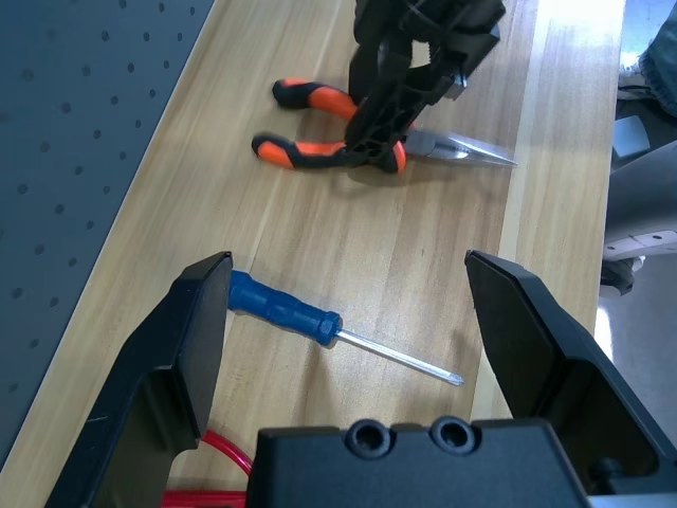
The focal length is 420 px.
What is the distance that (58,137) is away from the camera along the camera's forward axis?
0.21 m

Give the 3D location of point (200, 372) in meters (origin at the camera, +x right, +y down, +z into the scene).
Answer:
(-0.031, 0.026, 0.093)

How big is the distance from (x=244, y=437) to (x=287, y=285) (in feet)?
0.30

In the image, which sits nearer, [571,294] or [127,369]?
[127,369]

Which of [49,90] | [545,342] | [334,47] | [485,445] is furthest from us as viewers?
[334,47]

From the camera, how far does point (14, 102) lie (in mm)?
186

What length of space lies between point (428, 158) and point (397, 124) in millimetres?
56

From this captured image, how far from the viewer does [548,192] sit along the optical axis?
260 mm

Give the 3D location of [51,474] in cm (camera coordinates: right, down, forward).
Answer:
(-16.1, 12.2, 23.2)

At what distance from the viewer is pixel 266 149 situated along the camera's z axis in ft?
0.89

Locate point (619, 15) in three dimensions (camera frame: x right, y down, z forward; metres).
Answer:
(0.199, -0.171, 0.293)

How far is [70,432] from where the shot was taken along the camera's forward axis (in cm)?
23.9

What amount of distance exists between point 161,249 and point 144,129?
0.08 m

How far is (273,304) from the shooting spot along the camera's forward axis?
0.785 feet

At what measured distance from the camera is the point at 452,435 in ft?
0.21

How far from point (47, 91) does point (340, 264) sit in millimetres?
175

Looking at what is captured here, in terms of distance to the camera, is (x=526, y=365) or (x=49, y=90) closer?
(x=526, y=365)

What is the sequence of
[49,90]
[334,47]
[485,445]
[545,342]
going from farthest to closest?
[334,47] > [49,90] > [545,342] > [485,445]

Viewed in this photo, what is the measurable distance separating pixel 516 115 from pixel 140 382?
0.28m

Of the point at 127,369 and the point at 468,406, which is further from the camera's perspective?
the point at 468,406

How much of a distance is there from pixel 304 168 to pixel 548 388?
21.7 cm

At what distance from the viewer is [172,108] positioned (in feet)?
0.97

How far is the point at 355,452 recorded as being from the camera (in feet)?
0.19
